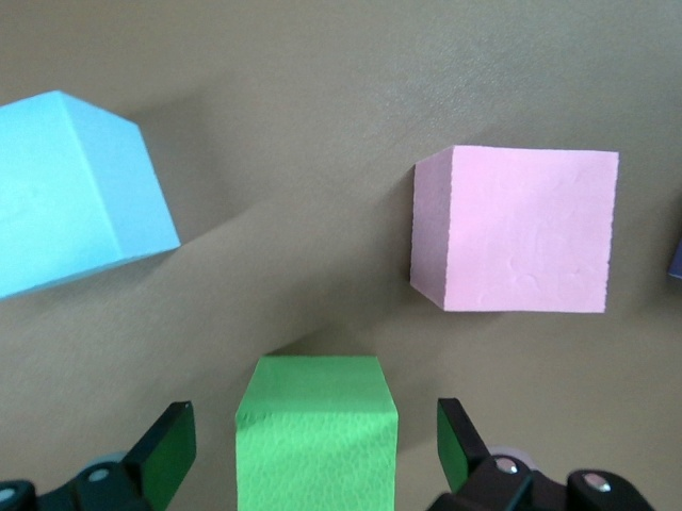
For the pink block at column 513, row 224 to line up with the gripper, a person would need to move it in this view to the left.
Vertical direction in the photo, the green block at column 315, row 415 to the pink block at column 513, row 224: up.
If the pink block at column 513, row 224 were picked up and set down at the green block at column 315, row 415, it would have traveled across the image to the left.
